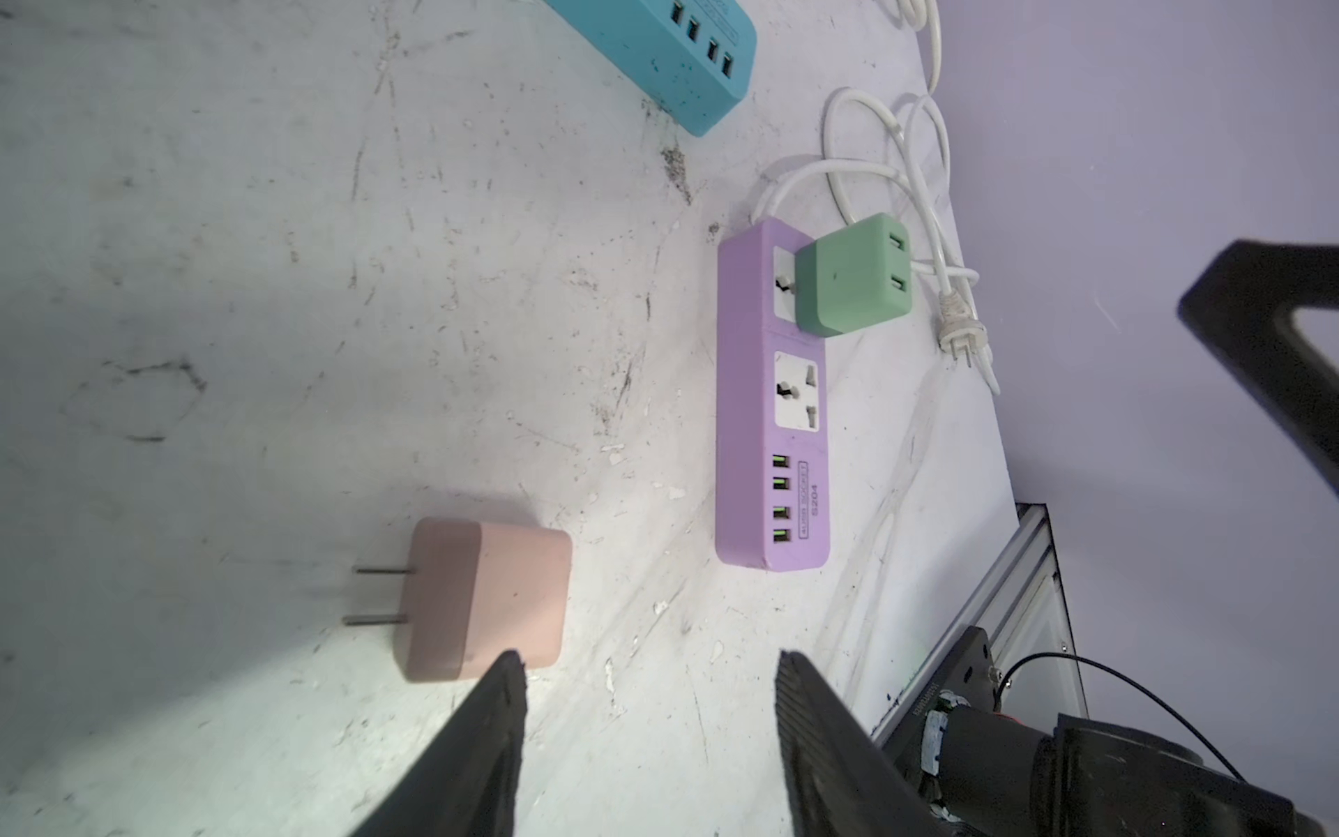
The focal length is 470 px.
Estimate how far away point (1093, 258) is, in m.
0.438
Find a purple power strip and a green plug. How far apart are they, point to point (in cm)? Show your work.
Purple power strip: pixel (769, 358), depth ≈ 22.1 cm
Green plug: pixel (853, 271), depth ≈ 21.1 cm
Difference in the image plane ≈ 5.0 cm
Depth difference = 22.1 - 21.1 = 1.0 cm
Straight-line distance = √(difference in the image plane² + depth difference²) = √(5.0² + 1.0²) = 5.1 cm
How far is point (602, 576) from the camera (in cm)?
19.3
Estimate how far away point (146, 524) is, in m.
0.118
